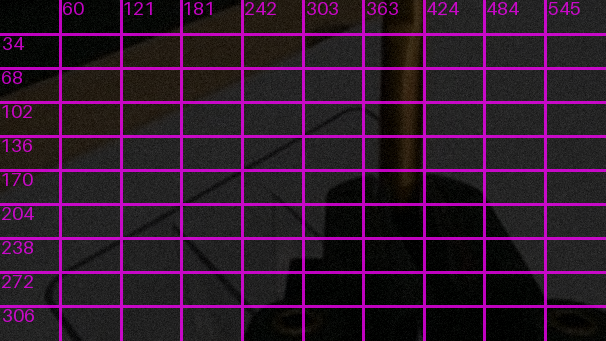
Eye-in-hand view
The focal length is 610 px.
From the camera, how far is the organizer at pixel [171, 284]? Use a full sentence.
The organizer at pixel [171, 284] appears at a camera distance of 21.2 cm.
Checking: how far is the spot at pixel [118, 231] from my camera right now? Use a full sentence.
The spot at pixel [118, 231] is at a depth of 31.3 cm.
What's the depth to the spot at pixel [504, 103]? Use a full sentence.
By my estimate, the spot at pixel [504, 103] is 39.0 cm from the camera.
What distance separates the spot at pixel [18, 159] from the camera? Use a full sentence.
By my estimate, the spot at pixel [18, 159] is 37.2 cm from the camera.
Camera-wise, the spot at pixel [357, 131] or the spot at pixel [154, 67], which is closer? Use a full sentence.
Between the spot at pixel [357, 131] and the spot at pixel [154, 67], the one closer to the camera is the spot at pixel [357, 131].
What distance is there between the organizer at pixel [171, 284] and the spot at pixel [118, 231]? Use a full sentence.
The distance from the organizer at pixel [171, 284] to the spot at pixel [118, 231] is 11.2 cm.
